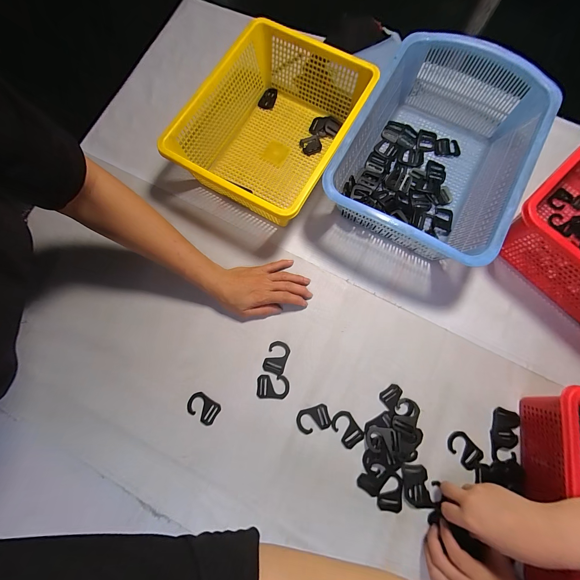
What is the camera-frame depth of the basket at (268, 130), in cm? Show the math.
Edge pixels: (310, 36), (217, 193)
Physical span across the view: about 31.5 cm
Span in the image = sqrt((310 - 217)^2 + (193 - 36)^2) = 182 px
Focal length: about 260 px
Depth = focal length * physical span / span in the image = 260 * 31.5 / 182 = 45.0 cm
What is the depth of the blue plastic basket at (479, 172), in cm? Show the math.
Edge pixels: (498, 44), (397, 245)
Physical span across the view: about 37.4 cm
Span in the image = sqrt((498 - 397)^2 + (245 - 44)^2) = 225 px
Depth = focal length * physical span / span in the image = 260 * 37.4 / 225 = 43.2 cm
